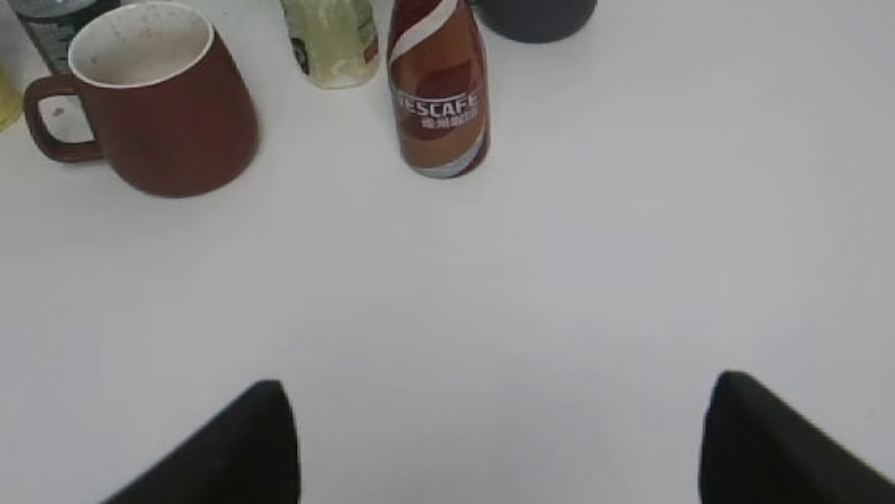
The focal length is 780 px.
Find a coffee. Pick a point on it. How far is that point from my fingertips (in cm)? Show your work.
Where the fingertips would meet: pixel (504, 440), depth ≈ 12.1 cm
Coffee: pixel (439, 85), depth ≈ 41.5 cm
Forward = object depth - fingertip depth = 41.5 - 12.1 = 29.4 cm
Right of the fingertips ≈ -3.7 cm
Down from the fingertips ≈ -12.7 cm
Distance = √(forward² + right² + down²) = √(29.4² + (-3.7)² + (-12.7)²) = 32.2 cm
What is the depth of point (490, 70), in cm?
53.2
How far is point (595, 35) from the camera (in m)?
0.553
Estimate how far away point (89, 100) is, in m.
0.413
